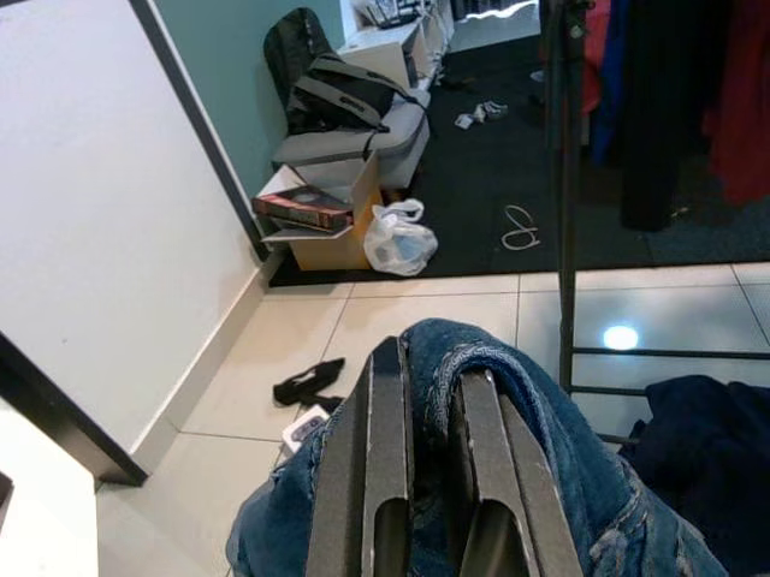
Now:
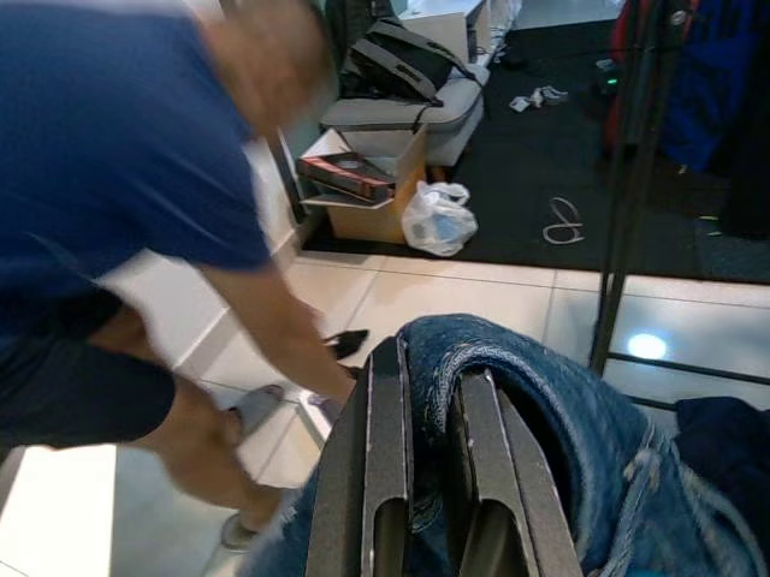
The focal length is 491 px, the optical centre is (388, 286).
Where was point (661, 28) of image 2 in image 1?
[564, 41]
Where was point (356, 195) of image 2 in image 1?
[316, 227]
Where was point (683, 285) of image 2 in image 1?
[639, 274]
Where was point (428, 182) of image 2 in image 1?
[384, 204]
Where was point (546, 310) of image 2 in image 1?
[515, 315]
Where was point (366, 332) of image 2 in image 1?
[342, 360]
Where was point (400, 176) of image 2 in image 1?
[356, 202]
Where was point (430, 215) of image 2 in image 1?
[390, 237]
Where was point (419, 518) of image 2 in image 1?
on the gripper
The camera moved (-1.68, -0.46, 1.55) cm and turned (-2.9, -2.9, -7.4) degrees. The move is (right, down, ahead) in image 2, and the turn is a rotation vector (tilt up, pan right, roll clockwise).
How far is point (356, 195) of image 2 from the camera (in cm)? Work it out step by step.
In image 1: (316, 227)
Lens distortion: small
Corrected for the turn = (316, 227) rotated by (2.9, 2.9, 7.4) degrees = (350, 195)
Disparity in x = 350 - 356 = -6 px, too small to triangulate
Depth by eye ≈ 132.7 cm
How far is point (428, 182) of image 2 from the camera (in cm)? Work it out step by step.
In image 1: (384, 204)
Lens distortion: small
Corrected for the turn = (384, 204) rotated by (2.9, 2.9, 7.4) degrees = (421, 180)
Disparity in x = 421 - 428 = -7 px, too small to triangulate
Depth by eye ≈ 154.3 cm
